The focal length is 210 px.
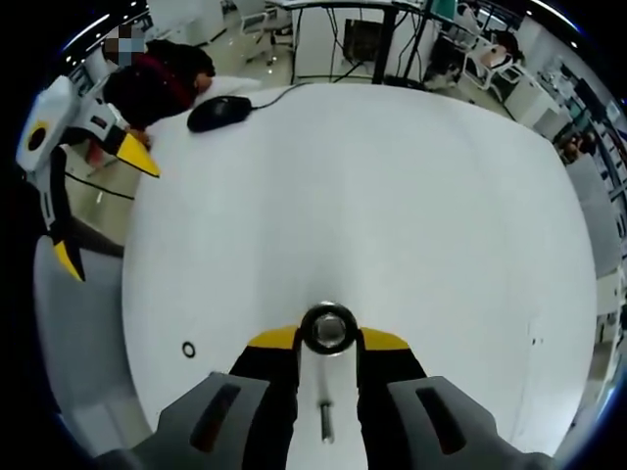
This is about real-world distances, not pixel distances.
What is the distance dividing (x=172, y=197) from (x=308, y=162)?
0.18 meters

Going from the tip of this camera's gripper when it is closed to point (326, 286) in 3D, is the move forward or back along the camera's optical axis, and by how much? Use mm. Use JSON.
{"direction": "forward", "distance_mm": 64}

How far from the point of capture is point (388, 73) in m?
1.27

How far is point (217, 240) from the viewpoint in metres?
0.20

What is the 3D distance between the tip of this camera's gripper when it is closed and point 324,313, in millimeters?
14

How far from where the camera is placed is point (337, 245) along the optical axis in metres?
0.20

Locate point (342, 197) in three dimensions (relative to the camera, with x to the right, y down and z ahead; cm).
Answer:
(2.3, -4.5, 21.7)

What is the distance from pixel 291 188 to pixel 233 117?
0.15 metres

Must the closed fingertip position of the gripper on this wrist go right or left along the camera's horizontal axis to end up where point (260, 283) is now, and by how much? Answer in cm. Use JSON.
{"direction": "left", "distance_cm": 6.1}

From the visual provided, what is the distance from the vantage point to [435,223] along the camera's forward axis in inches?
8.28

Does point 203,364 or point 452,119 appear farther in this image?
point 452,119

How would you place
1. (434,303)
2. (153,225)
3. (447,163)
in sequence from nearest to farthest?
(434,303)
(153,225)
(447,163)

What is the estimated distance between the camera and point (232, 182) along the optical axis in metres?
0.22

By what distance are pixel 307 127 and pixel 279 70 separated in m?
1.95

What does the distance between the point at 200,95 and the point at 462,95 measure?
2.18 meters

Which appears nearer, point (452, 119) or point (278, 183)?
point (278, 183)

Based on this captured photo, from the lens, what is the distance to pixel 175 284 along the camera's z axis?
185mm

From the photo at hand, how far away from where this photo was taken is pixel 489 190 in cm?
22.9

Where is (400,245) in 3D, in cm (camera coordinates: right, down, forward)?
(8.1, 0.6, 20.2)

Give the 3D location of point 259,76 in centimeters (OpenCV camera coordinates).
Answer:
(-57.8, -153.2, 145.4)

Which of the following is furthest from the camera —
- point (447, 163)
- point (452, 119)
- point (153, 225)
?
point (452, 119)

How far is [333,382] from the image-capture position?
16.1 cm

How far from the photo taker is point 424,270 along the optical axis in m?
0.19

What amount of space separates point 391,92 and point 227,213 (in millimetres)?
328

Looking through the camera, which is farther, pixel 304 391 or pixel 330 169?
pixel 330 169

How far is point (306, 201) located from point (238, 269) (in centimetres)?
9.8

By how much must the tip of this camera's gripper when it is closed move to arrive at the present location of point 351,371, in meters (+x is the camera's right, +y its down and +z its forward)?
(0.024, 0.061, 0.039)
